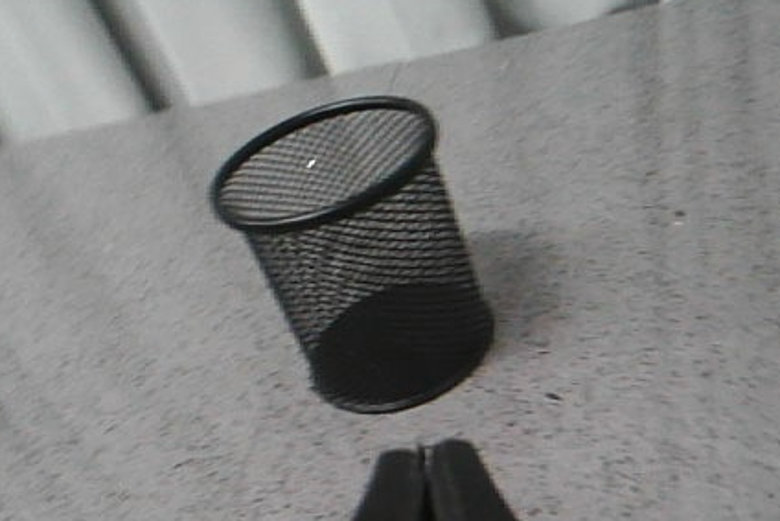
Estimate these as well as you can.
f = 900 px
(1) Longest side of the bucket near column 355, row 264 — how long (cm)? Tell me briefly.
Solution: The physical length of the bucket near column 355, row 264 comes to roughly 12.8 cm.
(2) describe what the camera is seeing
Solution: A round wire mesh cup stands on a speckled surface in front of a pale ridged backdrop, with the gripper tips at the bottom edge.
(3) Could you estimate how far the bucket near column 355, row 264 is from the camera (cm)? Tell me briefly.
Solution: The distance between the lens and the bucket near column 355, row 264 is 32.0 cm.
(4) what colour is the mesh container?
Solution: Black.
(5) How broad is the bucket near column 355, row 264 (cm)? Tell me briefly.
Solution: The bucket near column 355, row 264 has a width of 7.5 cm.
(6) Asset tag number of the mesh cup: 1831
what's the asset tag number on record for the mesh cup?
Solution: The mesh cup's asset tag number is 1831.
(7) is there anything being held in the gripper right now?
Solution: No, it's empty.
